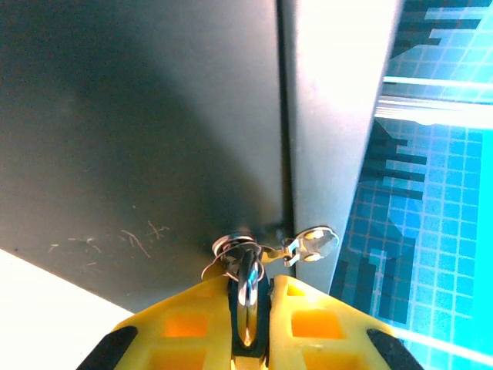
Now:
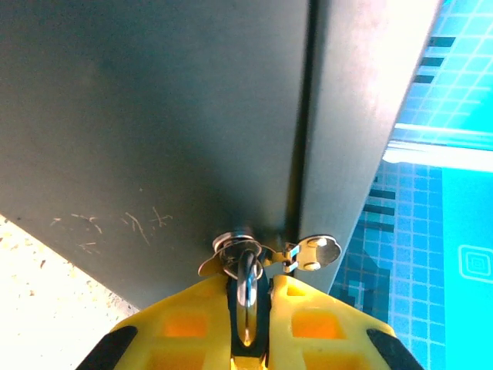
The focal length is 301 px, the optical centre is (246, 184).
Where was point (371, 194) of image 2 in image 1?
[398, 160]
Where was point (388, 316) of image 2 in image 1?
[410, 285]
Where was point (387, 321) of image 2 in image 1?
[408, 292]
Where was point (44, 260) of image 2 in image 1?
out of view
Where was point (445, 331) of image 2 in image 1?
[473, 304]
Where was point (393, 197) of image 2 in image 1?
[424, 162]
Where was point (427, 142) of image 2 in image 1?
[468, 100]
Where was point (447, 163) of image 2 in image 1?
[490, 124]
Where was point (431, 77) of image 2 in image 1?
[477, 21]
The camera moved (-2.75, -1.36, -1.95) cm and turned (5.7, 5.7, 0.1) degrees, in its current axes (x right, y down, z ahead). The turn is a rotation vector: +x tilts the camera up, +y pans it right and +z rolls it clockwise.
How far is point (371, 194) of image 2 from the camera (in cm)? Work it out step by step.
In image 1: (398, 160)
Lens distortion: small
Without the rotation = (398, 160) rotated by (-5.7, -5.7, -0.1) degrees = (362, 190)
Shift in x = 362 − 371 = -9 px, too small to triangulate
Estimated depth ≈ 76.9 cm
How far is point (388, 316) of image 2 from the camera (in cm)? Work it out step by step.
In image 1: (410, 285)
Lens distortion: small
Without the rotation = (410, 285) rotated by (-5.7, -5.7, -0.1) degrees = (379, 313)
Shift in x = 379 − 388 = -9 px, too small to triangulate
Estimated depth ≈ 64.5 cm
